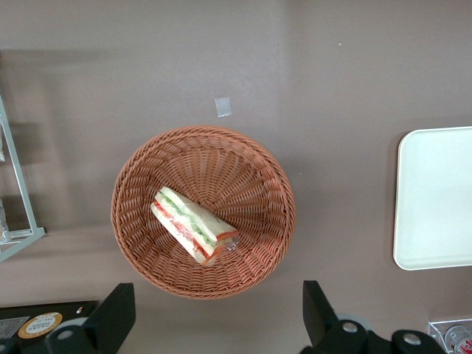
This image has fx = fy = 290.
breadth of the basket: 30 cm
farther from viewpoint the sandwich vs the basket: the basket
